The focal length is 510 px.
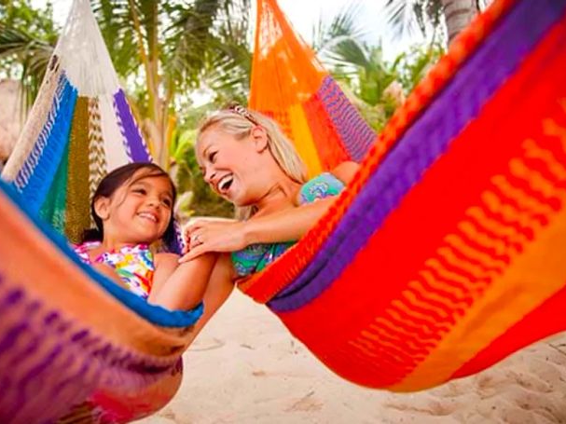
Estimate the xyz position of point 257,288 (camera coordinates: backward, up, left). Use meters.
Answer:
(-0.91, -0.14, 0.05)

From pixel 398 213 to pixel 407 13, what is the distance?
5003 millimetres

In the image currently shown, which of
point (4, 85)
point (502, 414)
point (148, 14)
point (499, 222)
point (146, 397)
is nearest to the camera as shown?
point (499, 222)

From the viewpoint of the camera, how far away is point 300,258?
789 mm

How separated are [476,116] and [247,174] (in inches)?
23.6

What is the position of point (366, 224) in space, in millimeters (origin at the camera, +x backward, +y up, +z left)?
(-660, -16, -109)

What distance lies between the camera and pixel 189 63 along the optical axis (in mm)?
4530

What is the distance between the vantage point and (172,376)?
82cm

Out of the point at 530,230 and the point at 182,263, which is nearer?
the point at 530,230

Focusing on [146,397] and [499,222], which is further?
[146,397]

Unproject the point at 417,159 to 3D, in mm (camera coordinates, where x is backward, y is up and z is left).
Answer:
(-579, 59, -152)

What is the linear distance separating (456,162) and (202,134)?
2.12ft

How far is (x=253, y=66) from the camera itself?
1.94m

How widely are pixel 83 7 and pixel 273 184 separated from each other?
95cm

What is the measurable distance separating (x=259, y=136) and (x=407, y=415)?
80 centimetres

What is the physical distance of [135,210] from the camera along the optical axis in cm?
112

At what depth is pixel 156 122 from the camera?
15.1 feet

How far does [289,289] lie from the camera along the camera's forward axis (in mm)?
868

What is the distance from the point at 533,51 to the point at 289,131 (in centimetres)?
128

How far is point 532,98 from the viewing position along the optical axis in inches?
20.1

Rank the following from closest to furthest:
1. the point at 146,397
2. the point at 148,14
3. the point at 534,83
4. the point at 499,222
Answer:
the point at 534,83
the point at 499,222
the point at 146,397
the point at 148,14

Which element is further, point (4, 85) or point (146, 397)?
point (4, 85)

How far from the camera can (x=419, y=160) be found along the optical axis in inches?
22.8
